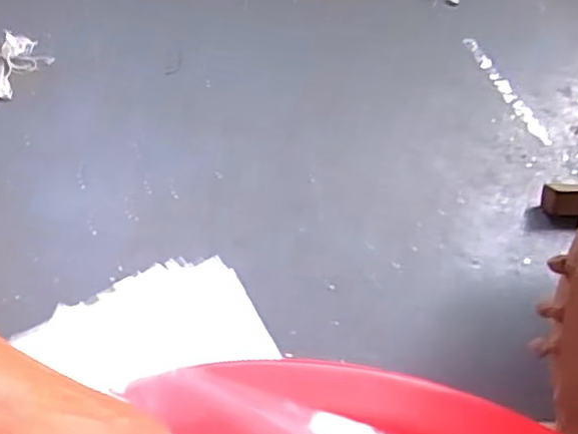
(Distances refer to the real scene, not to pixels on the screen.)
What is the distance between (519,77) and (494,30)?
100 mm

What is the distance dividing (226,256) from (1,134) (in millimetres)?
354

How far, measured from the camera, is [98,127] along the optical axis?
0.880 meters

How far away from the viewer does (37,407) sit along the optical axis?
0.534 ft

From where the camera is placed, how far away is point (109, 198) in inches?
31.18

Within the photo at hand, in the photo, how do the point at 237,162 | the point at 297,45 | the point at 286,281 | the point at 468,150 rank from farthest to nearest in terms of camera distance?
the point at 297,45 → the point at 468,150 → the point at 237,162 → the point at 286,281

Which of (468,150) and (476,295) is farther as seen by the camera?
(468,150)

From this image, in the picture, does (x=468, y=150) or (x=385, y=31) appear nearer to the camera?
(x=468, y=150)

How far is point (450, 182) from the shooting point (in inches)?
35.74

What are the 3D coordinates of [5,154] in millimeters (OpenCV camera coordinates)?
(-377, -82, 806)

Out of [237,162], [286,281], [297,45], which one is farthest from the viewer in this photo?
[297,45]

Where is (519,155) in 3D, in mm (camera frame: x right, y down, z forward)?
(302, -88, 957)

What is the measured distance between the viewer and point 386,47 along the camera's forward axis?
1065mm

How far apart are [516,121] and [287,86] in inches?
12.64

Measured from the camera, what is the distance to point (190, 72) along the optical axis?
100.0 cm

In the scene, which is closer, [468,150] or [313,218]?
[313,218]

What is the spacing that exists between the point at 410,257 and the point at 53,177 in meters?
0.451

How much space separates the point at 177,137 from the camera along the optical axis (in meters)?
0.881

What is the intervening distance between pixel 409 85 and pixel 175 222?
44.6 cm

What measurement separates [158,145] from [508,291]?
456 millimetres

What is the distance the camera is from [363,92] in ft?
3.316

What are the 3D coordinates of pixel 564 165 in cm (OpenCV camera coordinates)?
(35.1, -7.2, 94.3)

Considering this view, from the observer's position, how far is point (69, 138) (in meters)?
0.844
